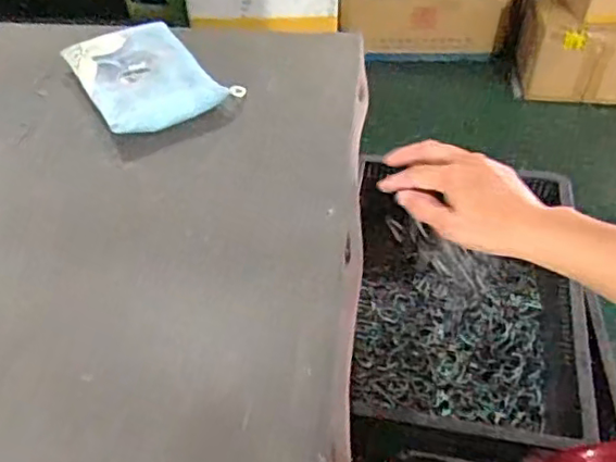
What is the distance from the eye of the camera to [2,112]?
26.25 inches

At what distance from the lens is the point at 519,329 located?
0.760m

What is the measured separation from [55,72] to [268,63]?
22.9cm

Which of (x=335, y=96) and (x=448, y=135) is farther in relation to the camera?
(x=448, y=135)

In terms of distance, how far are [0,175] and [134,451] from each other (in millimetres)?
317

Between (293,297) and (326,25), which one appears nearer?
(293,297)

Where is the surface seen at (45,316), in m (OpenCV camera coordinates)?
(-0.206, 0.067, 0.503)

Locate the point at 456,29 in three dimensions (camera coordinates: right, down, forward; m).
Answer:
(0.361, -0.490, 1.609)

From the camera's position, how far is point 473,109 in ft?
5.057

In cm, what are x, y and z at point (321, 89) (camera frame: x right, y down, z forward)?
(1.3, -14.5, 67.1)

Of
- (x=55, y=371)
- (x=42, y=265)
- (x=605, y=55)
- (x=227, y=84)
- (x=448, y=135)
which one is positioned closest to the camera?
(x=55, y=371)

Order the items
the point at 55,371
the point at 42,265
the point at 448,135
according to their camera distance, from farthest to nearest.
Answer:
the point at 448,135
the point at 42,265
the point at 55,371

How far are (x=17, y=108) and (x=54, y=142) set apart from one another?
3.23 inches

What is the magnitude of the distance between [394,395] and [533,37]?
1003 mm

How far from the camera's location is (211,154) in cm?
60.3

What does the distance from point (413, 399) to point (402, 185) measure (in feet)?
0.919

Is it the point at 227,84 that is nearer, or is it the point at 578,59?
the point at 227,84

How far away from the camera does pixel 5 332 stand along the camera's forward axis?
1.612 ft

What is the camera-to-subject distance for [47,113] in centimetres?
65.3

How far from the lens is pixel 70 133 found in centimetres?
62.9

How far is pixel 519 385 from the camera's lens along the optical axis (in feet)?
2.384

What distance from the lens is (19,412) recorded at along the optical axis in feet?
1.490

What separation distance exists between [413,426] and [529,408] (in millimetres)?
184
